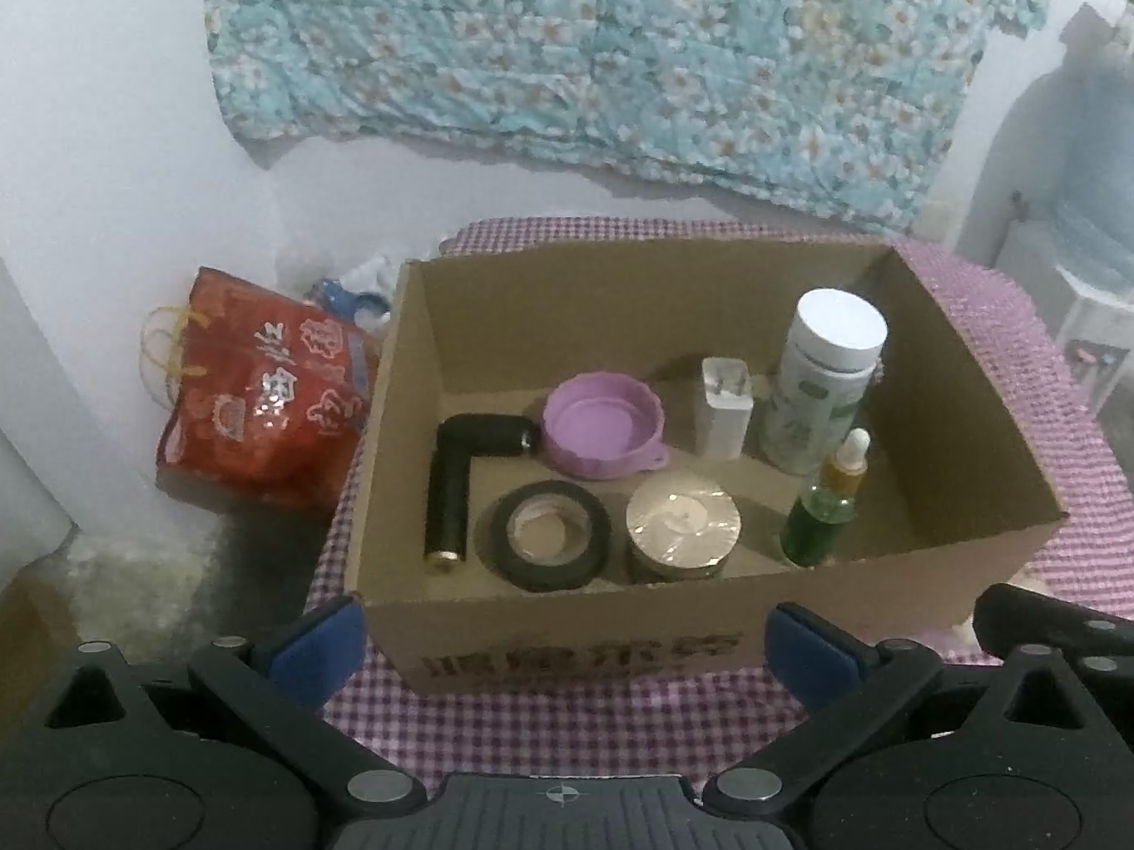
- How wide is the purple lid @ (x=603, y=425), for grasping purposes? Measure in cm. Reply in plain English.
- A grasp on the purple lid @ (x=603, y=425) requires a jaw opening of about 7.2 centimetres.
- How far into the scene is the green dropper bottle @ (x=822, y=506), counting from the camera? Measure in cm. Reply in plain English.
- The z-distance from the camera to the green dropper bottle @ (x=822, y=506) is 28.0 centimetres.
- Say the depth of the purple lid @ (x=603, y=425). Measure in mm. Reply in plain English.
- The distance from the camera to the purple lid @ (x=603, y=425) is 371 millimetres.
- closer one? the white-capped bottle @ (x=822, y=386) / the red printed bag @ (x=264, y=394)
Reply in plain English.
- Weighing the white-capped bottle @ (x=822, y=386) against the red printed bag @ (x=264, y=394) for camera distance, the nearer is the white-capped bottle.
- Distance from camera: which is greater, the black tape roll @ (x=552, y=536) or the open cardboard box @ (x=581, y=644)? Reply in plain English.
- Checking the black tape roll @ (x=552, y=536) against the open cardboard box @ (x=581, y=644), the farther from the camera turns out to be the black tape roll.
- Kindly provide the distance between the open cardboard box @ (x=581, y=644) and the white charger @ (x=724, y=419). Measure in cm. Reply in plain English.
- The direct distance between the open cardboard box @ (x=581, y=644) and the white charger @ (x=724, y=419) works out to 16.1 centimetres.
